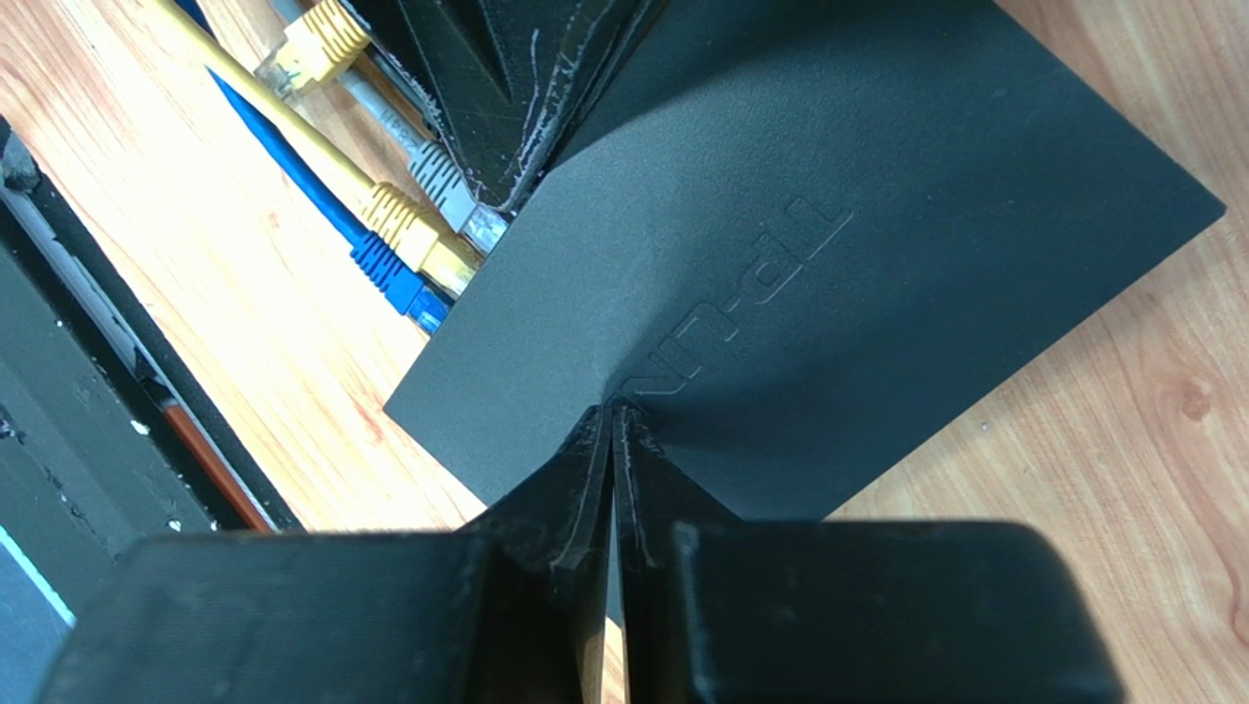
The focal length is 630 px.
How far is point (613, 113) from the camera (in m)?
0.129
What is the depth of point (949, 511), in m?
0.161
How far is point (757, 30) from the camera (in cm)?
11.7
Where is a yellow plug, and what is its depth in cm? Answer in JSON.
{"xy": [409, 226], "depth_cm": 16.1}
